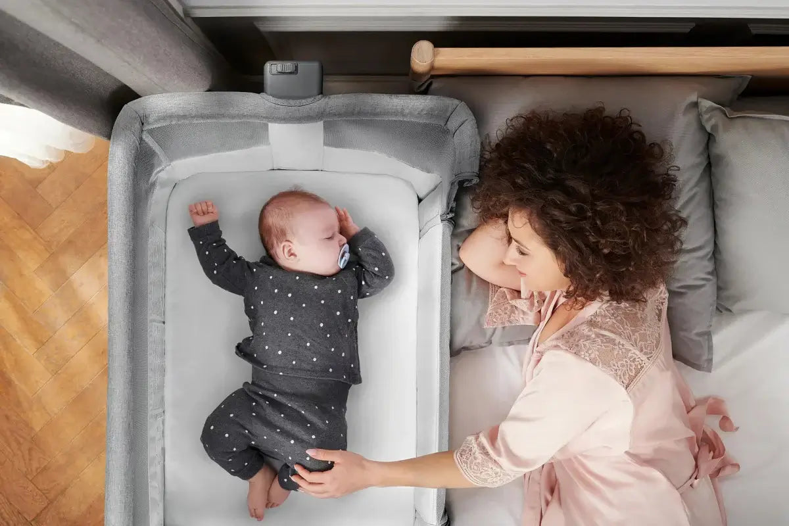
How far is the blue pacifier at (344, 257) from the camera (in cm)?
119.0
